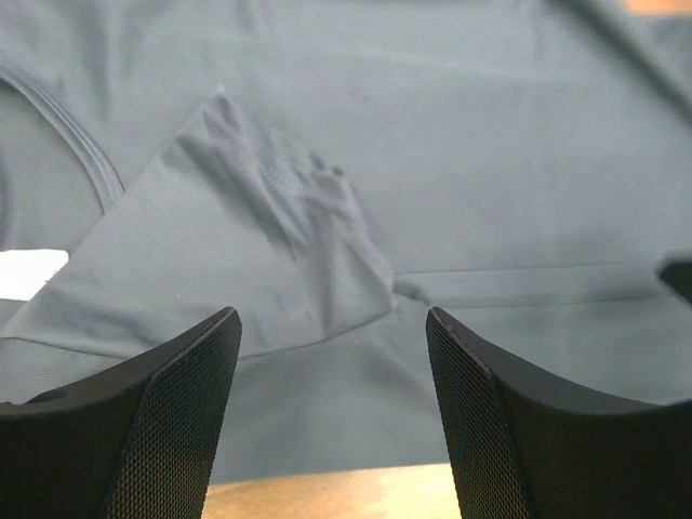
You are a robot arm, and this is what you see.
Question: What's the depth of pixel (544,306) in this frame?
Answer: The estimated depth of pixel (544,306) from the camera is 262 millimeters.

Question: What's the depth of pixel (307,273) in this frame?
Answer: The estimated depth of pixel (307,273) from the camera is 231 millimeters.

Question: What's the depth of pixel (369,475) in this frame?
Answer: The estimated depth of pixel (369,475) from the camera is 217 millimeters.

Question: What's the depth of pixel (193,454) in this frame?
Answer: The estimated depth of pixel (193,454) from the camera is 107 millimeters.

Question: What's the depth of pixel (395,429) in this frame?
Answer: The estimated depth of pixel (395,429) from the camera is 223 millimeters.

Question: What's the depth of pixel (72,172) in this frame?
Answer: The estimated depth of pixel (72,172) from the camera is 214 millimeters.

